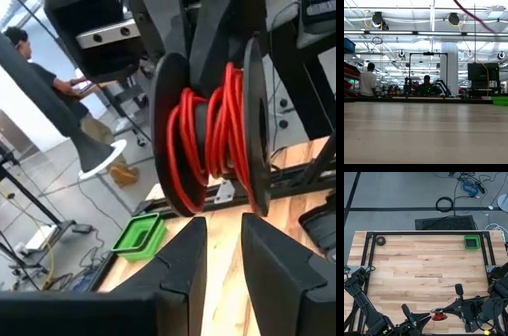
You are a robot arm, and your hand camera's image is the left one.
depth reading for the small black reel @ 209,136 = 5 inches
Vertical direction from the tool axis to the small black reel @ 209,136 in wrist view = up
